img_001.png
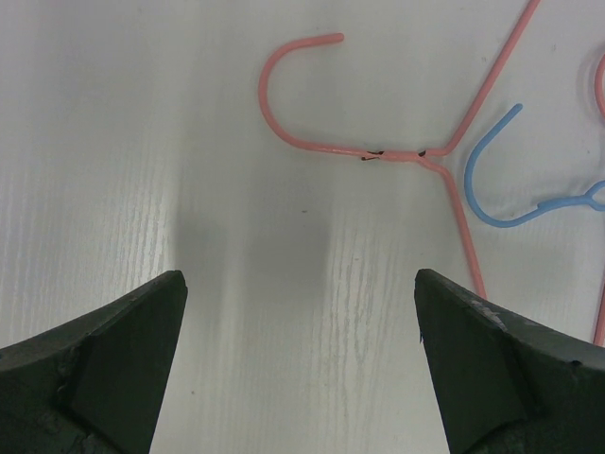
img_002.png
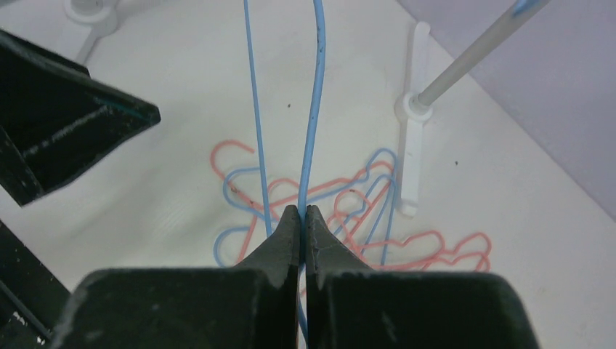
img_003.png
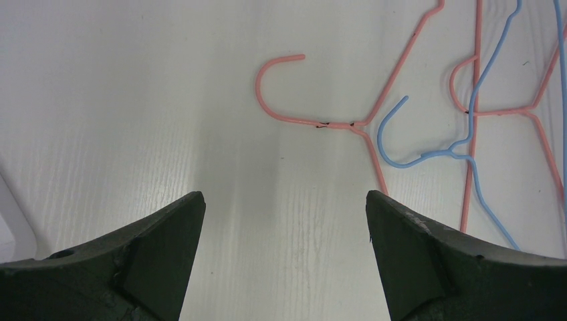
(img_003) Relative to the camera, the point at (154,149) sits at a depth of 22.2 centimeters.
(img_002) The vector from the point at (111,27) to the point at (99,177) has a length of 21.2 centimeters.
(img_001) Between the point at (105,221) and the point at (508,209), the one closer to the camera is the point at (105,221).
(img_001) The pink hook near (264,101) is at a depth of 20.1 centimeters.
